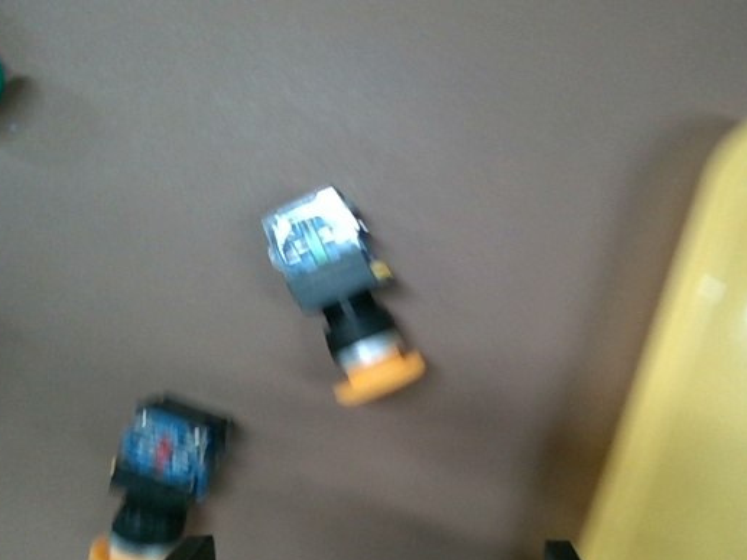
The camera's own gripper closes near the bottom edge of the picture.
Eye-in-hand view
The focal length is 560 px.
end effector tip to the yellow tray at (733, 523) distance - 7.0 inches
